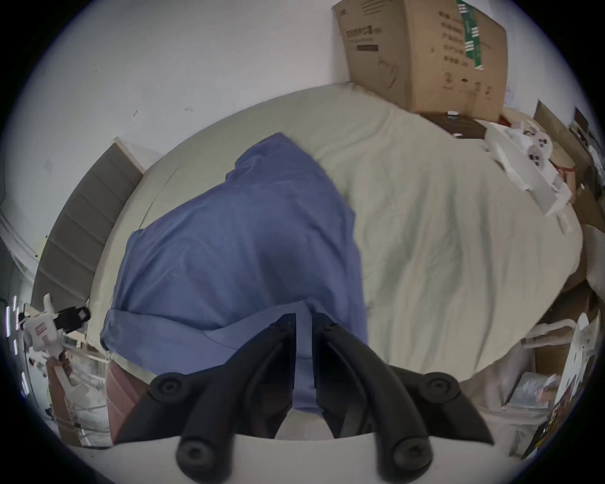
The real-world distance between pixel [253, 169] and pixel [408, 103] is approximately 521mm.
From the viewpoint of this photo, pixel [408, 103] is 384mm away.
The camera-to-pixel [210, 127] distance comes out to 772mm.
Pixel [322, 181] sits 286mm from the camera.
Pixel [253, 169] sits 346mm from the camera.
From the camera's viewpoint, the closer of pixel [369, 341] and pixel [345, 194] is pixel [369, 341].
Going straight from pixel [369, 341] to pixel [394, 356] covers 33mm.
